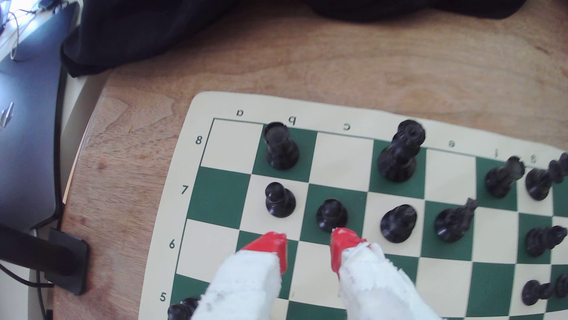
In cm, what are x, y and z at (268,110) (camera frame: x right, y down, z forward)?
(-2.1, -4.0, 25.4)

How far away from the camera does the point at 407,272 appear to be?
0.206 meters

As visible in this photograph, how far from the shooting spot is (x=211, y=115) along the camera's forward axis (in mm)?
257

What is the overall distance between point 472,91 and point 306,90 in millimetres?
130

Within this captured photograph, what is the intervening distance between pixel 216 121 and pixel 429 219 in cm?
16.1

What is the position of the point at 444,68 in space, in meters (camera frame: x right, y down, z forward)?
(0.116, -0.079, 0.260)

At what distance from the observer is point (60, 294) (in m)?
0.215

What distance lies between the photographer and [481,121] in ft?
0.787

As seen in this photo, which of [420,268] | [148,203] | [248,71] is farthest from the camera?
[248,71]

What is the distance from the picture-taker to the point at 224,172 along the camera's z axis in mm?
239

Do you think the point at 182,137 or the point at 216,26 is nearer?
the point at 182,137

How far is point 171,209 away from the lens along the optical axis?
233 mm

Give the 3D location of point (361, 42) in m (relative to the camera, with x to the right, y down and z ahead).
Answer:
(0.050, -0.099, 0.273)

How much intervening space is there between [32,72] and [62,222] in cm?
21.4

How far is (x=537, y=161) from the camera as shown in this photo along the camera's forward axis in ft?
0.729

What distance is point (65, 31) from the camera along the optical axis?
0.319m

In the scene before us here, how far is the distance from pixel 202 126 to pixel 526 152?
24.5 cm

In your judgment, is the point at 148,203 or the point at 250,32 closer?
the point at 148,203

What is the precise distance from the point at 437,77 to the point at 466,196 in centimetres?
9.6

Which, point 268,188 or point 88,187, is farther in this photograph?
point 88,187

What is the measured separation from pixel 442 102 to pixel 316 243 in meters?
0.137

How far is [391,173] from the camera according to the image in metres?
0.223

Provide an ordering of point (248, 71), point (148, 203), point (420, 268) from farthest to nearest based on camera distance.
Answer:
point (248, 71)
point (148, 203)
point (420, 268)
